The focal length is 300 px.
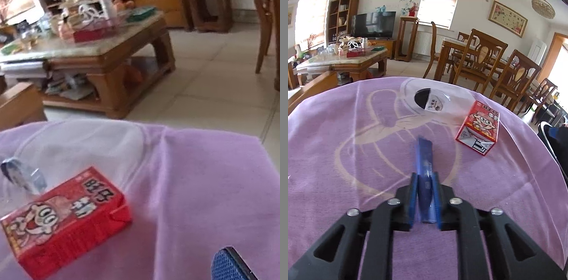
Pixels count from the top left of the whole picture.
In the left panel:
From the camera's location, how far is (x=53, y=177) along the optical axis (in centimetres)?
28.4

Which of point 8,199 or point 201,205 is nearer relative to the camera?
point 201,205

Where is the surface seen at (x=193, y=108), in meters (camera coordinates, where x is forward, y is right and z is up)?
(1.808, 0.325, 0.195)

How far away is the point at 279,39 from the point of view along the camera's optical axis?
5.347 feet

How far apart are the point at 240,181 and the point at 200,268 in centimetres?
8.5

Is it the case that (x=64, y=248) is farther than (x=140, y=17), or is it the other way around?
(x=140, y=17)

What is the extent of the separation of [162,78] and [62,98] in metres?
0.75

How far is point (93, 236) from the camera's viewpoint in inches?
8.19

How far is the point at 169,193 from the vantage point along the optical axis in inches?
9.38

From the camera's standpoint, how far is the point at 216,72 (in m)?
2.16

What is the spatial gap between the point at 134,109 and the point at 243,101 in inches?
26.80

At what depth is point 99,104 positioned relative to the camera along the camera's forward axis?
1851 mm

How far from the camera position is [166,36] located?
2.19 m

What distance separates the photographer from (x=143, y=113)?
1.86m

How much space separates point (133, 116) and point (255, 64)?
1082 mm

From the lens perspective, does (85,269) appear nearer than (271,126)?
Yes

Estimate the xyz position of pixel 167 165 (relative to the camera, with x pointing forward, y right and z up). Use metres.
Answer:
(0.265, 0.024, -0.022)

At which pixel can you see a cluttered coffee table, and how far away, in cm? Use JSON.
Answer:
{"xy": [85, 50], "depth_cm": 165.2}

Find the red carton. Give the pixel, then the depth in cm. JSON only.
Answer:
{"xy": [66, 226], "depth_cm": 19.7}
